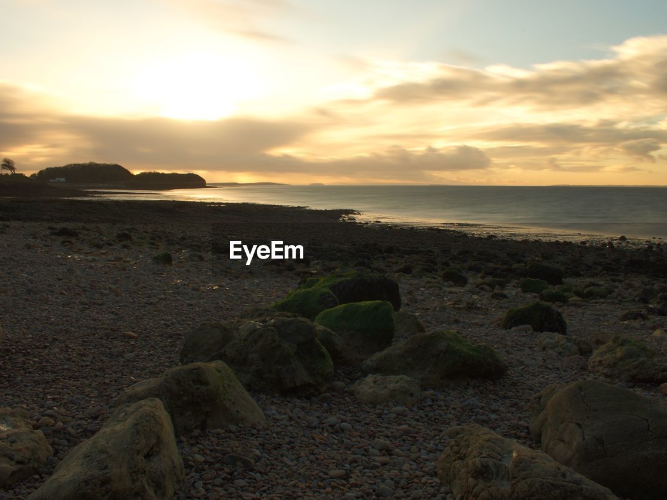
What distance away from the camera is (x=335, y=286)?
10104mm

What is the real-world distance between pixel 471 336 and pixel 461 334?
23cm

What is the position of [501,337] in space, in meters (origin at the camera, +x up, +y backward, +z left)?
(-1.53, -9.32, -2.93)

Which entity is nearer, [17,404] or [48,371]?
[17,404]

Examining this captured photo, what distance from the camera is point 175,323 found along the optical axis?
876 cm

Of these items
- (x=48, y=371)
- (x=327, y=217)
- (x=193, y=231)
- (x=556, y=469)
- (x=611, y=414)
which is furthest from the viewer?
(x=327, y=217)

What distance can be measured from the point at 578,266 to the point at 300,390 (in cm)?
1803

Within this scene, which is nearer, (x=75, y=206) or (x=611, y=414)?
(x=611, y=414)

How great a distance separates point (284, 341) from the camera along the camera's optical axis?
6.35 meters

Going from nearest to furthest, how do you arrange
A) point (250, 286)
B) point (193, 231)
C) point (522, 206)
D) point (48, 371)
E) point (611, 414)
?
point (611, 414) → point (48, 371) → point (250, 286) → point (193, 231) → point (522, 206)

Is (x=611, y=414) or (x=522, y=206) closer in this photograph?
(x=611, y=414)

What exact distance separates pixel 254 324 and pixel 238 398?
148 centimetres

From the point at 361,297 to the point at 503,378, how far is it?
353 cm

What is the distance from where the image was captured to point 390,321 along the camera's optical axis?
796cm

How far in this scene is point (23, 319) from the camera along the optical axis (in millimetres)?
8036

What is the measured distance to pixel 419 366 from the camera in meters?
6.81

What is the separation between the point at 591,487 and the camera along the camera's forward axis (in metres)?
3.58

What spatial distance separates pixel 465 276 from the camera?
1629 centimetres

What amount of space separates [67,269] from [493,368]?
403 inches

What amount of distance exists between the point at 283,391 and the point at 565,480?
324 cm

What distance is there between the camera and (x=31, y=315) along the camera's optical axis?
27.3ft

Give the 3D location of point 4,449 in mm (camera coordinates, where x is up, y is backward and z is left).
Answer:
(-1532, -4027, 2520)

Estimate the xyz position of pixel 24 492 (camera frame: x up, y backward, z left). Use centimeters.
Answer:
(-174, -378, 222)
